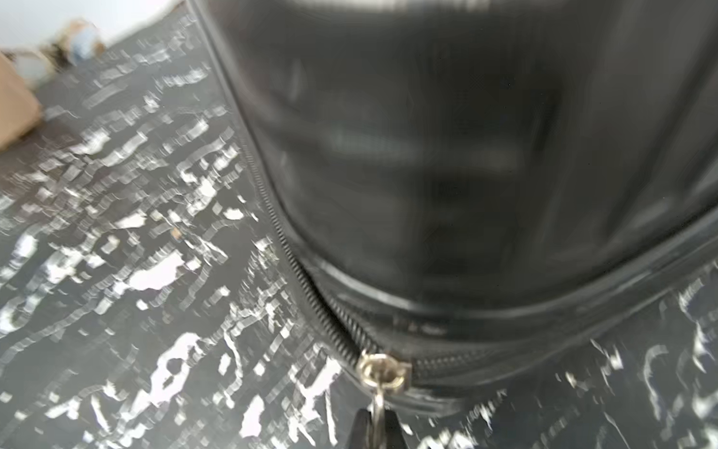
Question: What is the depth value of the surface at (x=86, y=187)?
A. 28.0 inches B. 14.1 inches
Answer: B.

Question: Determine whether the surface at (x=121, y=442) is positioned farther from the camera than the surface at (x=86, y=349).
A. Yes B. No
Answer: B.

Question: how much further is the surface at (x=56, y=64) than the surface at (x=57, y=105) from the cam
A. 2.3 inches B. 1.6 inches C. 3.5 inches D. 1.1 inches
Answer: C.

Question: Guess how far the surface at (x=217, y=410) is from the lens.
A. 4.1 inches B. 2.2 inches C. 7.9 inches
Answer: C.

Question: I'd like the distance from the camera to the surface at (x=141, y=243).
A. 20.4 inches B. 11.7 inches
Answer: B.

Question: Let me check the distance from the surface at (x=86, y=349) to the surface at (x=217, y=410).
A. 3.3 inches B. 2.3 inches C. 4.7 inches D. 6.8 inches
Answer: C.

